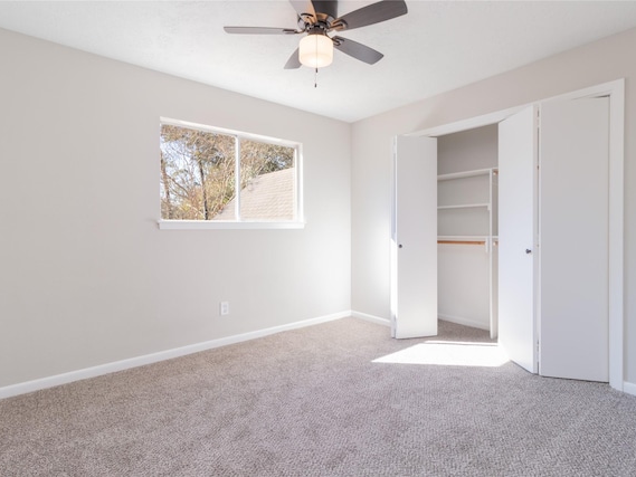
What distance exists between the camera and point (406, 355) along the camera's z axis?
3.15 meters

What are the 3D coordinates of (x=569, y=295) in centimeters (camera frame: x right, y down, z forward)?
(187, 42, 258)

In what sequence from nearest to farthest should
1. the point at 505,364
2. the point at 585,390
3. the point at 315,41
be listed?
the point at 315,41 → the point at 585,390 → the point at 505,364

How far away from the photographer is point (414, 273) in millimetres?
3698

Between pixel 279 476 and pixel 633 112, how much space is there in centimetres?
312

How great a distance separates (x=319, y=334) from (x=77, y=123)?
9.35 feet

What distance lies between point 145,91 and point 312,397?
2786 millimetres

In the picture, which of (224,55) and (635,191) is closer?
(635,191)

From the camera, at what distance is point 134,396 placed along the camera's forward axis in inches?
97.6

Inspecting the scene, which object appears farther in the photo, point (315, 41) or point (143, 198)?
point (143, 198)

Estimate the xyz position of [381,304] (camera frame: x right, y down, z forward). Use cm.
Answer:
(77, 79, 425)

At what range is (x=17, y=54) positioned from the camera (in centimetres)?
252

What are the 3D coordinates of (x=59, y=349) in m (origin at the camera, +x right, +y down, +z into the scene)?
(-1.89, 0.81, 2.68)

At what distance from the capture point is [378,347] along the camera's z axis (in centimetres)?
337

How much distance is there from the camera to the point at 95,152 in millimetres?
2819

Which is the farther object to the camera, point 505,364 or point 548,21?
point 505,364

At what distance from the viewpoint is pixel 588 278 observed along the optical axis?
251 cm

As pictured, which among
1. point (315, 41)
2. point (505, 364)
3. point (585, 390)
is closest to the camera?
point (315, 41)

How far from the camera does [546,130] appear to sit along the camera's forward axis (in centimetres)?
263

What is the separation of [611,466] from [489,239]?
8.18 ft

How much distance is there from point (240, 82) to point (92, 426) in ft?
9.40

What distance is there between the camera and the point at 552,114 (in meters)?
2.61

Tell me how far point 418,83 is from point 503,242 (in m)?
1.66
